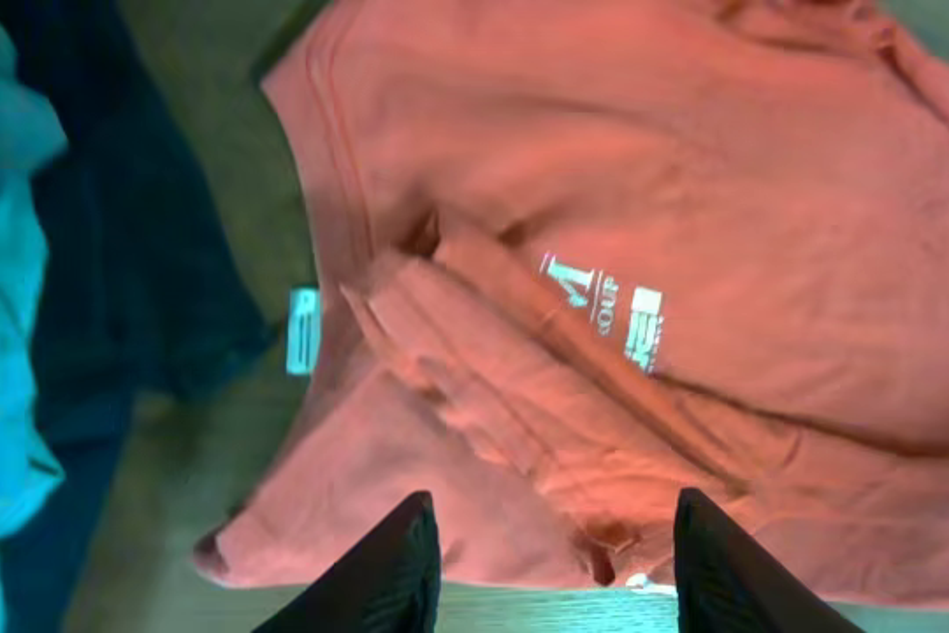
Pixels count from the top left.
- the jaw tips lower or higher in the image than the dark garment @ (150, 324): Lower
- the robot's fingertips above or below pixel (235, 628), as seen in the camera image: Above
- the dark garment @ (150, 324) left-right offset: Left: 13 cm
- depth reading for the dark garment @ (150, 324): 19 cm
